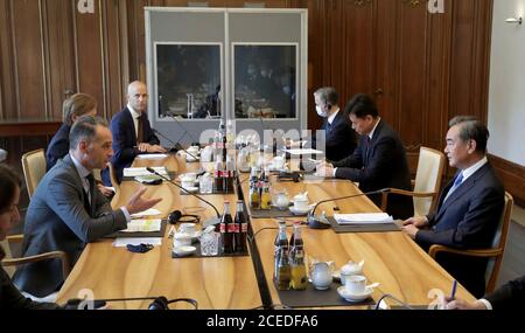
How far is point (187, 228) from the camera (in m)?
2.67
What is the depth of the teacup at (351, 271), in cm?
214.1
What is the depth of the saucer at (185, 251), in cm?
245.7
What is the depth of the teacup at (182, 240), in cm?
255.7
